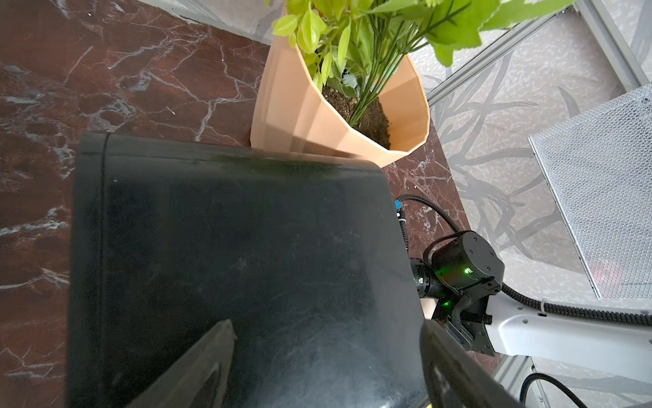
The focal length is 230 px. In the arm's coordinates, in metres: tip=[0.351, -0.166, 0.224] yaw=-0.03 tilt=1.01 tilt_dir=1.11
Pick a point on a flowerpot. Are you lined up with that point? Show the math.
Flowerpot: pixel (297, 123)
Where the gripper would land, going straight down: (294, 328)
Error right in the image: about 0.014 m
Error up in the image: about 0.159 m
Image right, in the arm's axes = (cos(yaw), sin(yaw)) = (cos(-0.03), sin(-0.03)) = (1.000, -0.030)
Image up, in the arm's axes = (-sin(yaw), cos(yaw)) = (0.030, 1.000)
Move = error right * image right + error up * image up = 0.014 * (1.000, -0.030) + 0.159 * (0.030, 1.000) = (0.019, 0.159) m
New position = tip + move = (0.351, -0.166) + (0.019, 0.159) = (0.370, -0.007) m
Distance to move = sqrt(0.019^2 + 0.159^2) = 0.160 m
Lined up (within 0.02 m)? 0.160 >= 0.02, so no
